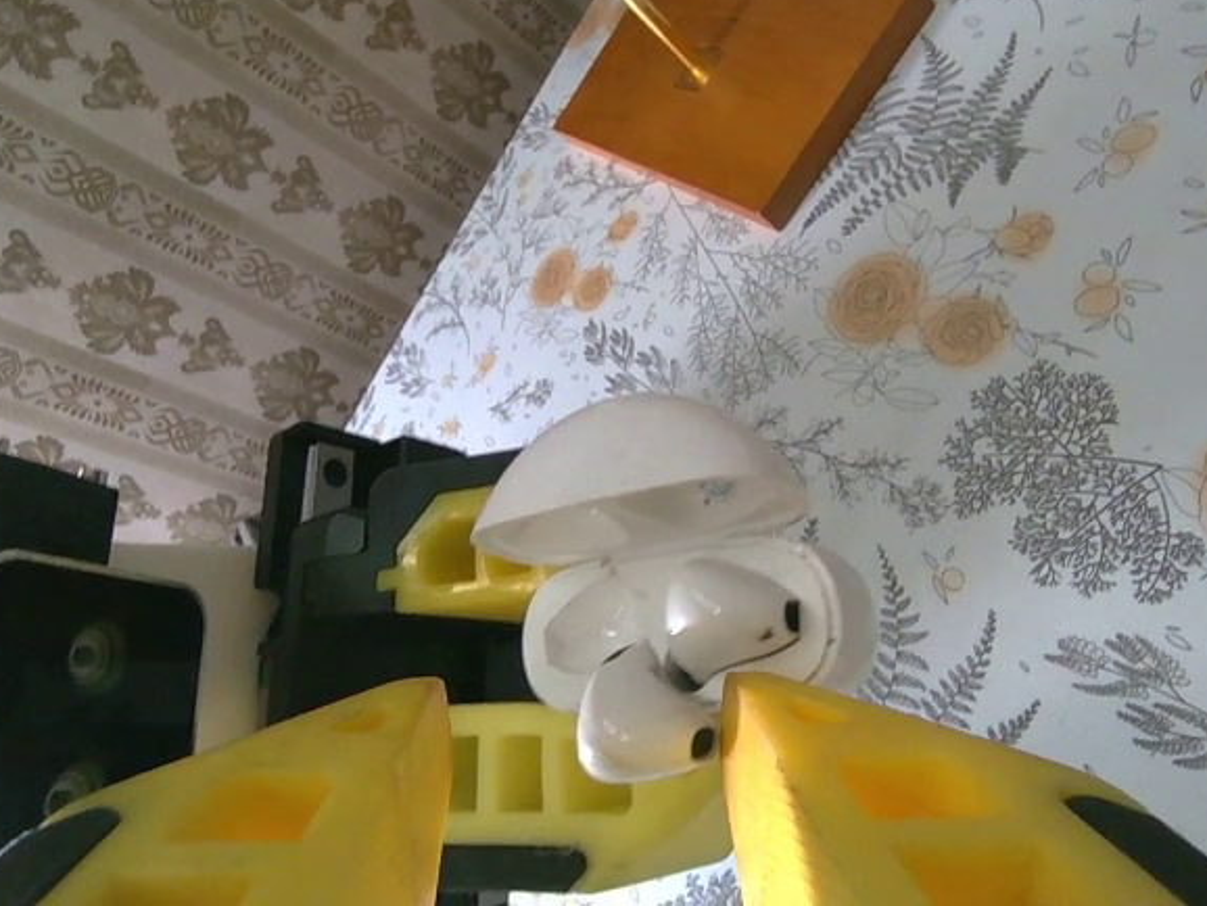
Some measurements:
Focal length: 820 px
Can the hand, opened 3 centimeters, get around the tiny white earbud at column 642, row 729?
Yes.
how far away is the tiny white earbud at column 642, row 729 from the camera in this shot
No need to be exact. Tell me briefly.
It's 10 centimeters away.
